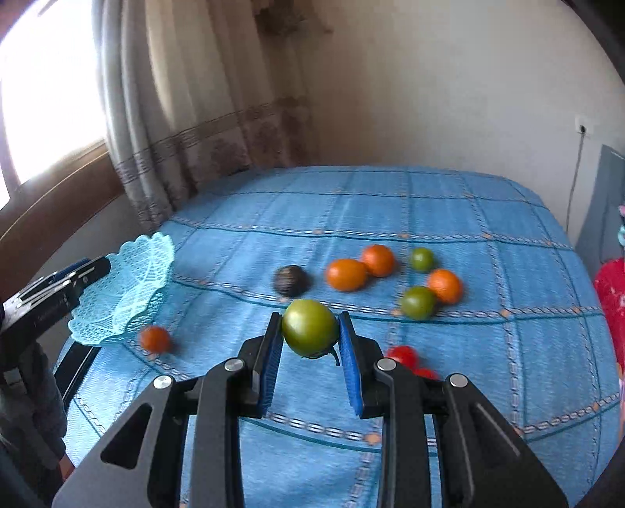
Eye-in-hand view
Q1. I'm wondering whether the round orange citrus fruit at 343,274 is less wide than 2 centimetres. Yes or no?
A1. No.

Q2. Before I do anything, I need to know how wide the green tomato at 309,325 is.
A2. Approx. 2.9 centimetres.

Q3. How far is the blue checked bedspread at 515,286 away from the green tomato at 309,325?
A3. Approx. 25.8 centimetres.

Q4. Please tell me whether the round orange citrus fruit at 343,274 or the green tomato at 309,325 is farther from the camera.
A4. The round orange citrus fruit.

